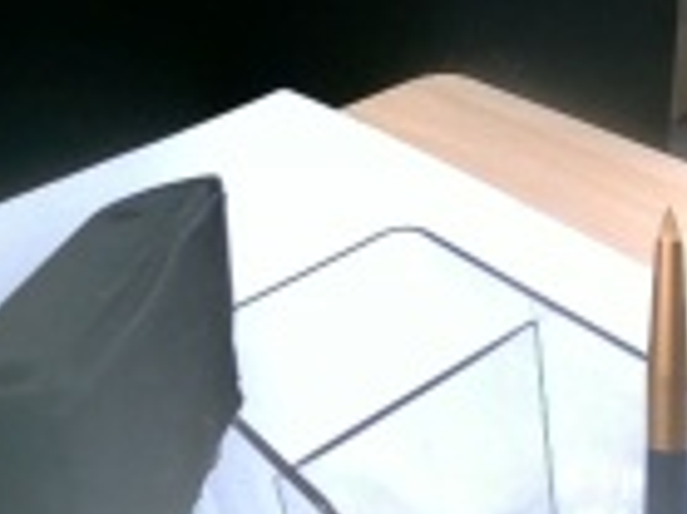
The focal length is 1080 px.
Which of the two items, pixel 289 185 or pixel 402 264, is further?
pixel 289 185

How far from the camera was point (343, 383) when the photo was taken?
21.9cm

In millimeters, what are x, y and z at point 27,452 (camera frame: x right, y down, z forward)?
(-18, 11, 68)

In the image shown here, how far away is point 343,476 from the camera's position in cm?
19.3

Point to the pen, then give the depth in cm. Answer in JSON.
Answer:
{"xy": [669, 422], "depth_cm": 17.1}

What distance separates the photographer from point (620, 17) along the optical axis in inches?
50.79

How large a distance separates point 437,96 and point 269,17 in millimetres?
950

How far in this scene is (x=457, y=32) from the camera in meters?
1.550

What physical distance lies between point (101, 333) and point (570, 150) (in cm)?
45.3

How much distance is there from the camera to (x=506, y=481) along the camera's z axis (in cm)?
22.0

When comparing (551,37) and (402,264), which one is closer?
(402,264)

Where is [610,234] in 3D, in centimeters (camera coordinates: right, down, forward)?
(11.0, -0.9, 43.4)

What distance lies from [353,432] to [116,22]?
1.240 meters

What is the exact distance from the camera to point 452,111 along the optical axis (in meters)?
0.569

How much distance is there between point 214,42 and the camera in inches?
57.02

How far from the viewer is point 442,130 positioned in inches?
21.44
